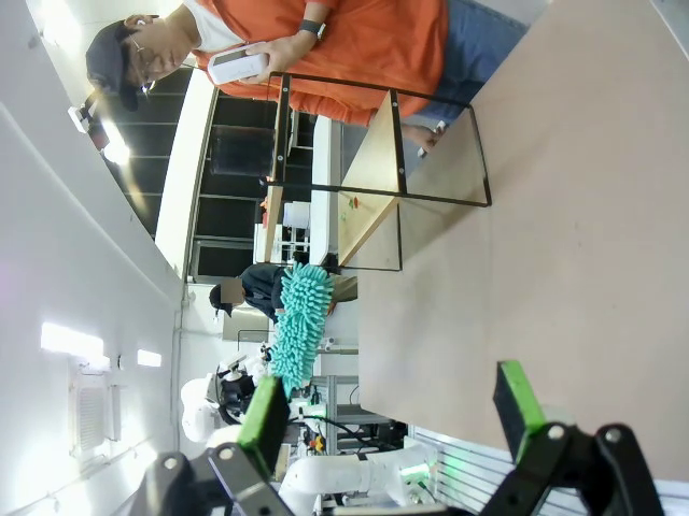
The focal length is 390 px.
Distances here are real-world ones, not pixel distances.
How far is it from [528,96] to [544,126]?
0.062m

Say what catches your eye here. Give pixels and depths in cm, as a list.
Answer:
- shelf [371, 173]: 63.8 cm

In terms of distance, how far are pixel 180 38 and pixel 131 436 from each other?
434.8 cm

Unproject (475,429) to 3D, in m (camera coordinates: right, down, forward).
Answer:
(0.221, 0.257, 0.570)

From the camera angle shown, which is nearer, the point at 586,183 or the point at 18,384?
the point at 586,183

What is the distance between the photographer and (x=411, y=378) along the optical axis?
2.753ft

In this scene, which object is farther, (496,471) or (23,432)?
(23,432)

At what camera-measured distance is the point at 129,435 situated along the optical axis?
369.2 cm

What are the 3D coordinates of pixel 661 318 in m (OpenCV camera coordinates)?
(0.297, 0.045, 0.270)

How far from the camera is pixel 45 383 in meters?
2.088

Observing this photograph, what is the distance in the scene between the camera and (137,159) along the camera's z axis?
16.072 feet

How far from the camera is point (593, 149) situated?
14.02 inches

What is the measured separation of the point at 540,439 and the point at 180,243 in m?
5.423

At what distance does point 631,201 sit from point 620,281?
0.266 feet

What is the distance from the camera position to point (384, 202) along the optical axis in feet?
1.982

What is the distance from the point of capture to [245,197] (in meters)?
5.340

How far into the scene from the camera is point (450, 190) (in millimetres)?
701

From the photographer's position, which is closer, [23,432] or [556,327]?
[556,327]
